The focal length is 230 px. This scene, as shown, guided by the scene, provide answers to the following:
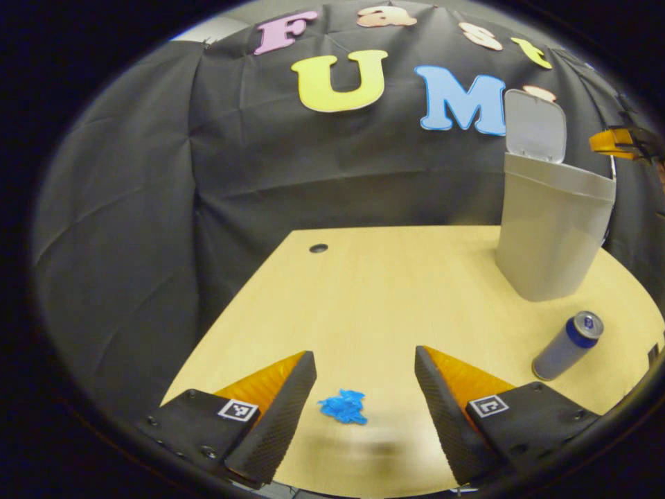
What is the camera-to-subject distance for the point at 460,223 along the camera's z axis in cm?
68.1

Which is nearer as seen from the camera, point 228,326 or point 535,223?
point 535,223

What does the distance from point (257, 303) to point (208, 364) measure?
0.584 feet

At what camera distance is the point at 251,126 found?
2.040 feet

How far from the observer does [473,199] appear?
0.628 meters

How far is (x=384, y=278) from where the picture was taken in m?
0.445

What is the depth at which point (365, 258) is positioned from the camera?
53.6 cm

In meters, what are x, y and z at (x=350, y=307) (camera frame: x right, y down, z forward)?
(0.031, 0.115, 0.375)

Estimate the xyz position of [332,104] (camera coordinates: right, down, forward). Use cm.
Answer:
(-1.6, -52.1, 56.1)

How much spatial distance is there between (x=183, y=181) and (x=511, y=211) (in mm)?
1053

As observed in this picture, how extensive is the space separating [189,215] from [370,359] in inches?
34.49

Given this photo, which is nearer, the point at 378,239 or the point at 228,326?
the point at 228,326

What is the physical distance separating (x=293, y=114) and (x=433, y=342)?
78.3 centimetres

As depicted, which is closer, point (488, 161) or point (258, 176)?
point (488, 161)

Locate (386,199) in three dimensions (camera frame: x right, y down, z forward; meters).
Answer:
(0.174, -0.190, 0.698)

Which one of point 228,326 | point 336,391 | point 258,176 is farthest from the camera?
point 258,176

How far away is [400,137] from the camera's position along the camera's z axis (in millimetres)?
594

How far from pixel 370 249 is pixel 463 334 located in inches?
13.77

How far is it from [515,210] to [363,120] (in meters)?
0.530

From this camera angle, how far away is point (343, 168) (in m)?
0.665

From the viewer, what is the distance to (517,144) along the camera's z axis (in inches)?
12.07

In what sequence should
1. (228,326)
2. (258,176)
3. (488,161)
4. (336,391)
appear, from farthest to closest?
(258,176) > (488,161) > (228,326) > (336,391)

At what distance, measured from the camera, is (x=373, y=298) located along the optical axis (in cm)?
38.9
